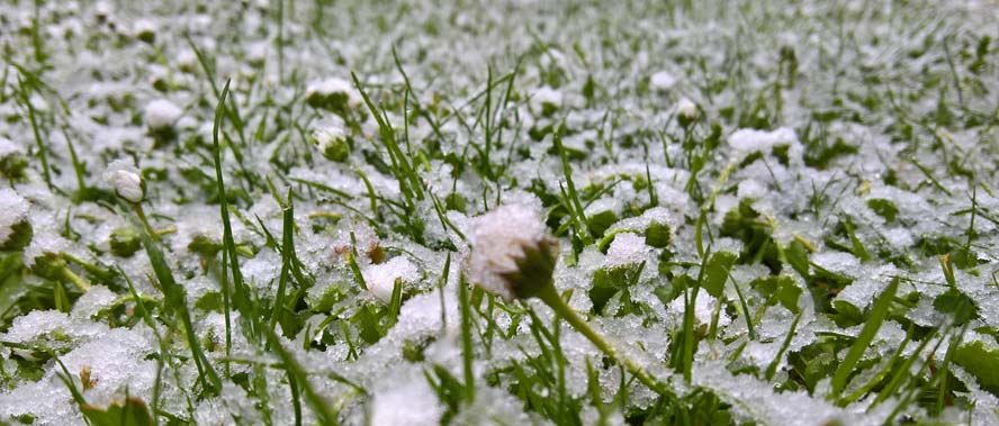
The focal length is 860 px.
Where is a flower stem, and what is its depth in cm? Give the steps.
Position in the image: (597, 338)
Opposite edges: (540, 290), (672, 395)
Span in pixels = sqrt((672 - 540)^2 + (395 - 290)^2) = 169 px
Physical span ≈ 2.3 cm
Depth = focal length * physical span / span in pixels = 860 * 2.3 / 169 = 11.7 cm
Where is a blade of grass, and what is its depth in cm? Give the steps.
Position in the image: (227, 233)
Opposite edges: (225, 82), (250, 338)
Span in pixels = sqrt((250 - 225)^2 + (338 - 82)^2) = 257 px
Physical span ≈ 4.1 cm
Depth = focal length * physical span / span in pixels = 860 * 4.1 / 257 = 13.7 cm
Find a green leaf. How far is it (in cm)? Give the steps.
Position in the image: (863, 338)
Opposite edges: (831, 396), (898, 279)
Span in pixels = sqrt((898 - 831)^2 + (396 - 279)^2) = 135 px
Physical span ≈ 2.0 cm
Depth = focal length * physical span / span in pixels = 860 * 2.0 / 135 = 12.7 cm
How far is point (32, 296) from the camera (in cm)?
17.8
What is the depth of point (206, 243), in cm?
18.2
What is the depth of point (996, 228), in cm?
18.2
